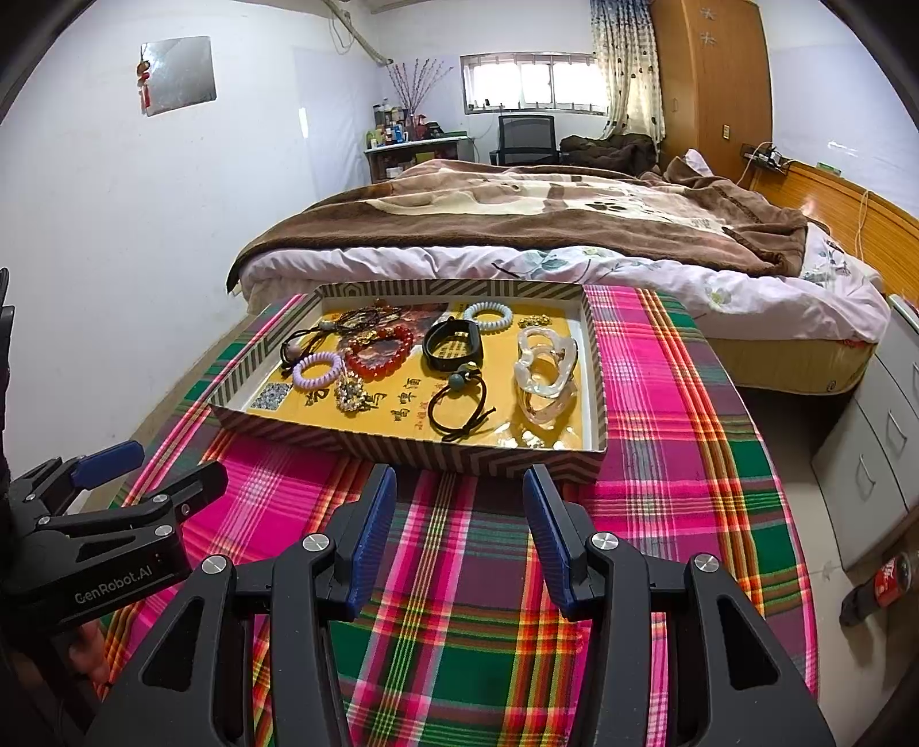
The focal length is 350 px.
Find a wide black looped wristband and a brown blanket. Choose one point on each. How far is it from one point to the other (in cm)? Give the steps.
Wide black looped wristband: pixel (451, 328), depth ~ 34.5 cm
Brown blanket: pixel (684, 216), depth ~ 97.1 cm
Offset across the image ~ 99.2 cm
Depth offset = 97.1 - 34.5 = 62.6 cm
Straight-line distance = sqrt(offset across the image**2 + depth offset**2) = sqrt(99.2**2 + 62.6**2) = 117.3 cm
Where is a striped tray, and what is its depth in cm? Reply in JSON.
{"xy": [569, 465], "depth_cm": 20.2}
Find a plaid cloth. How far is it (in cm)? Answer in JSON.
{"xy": [460, 649], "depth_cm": 14.5}
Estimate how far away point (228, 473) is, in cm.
24.4
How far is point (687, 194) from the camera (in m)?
1.22
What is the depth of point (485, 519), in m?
0.20
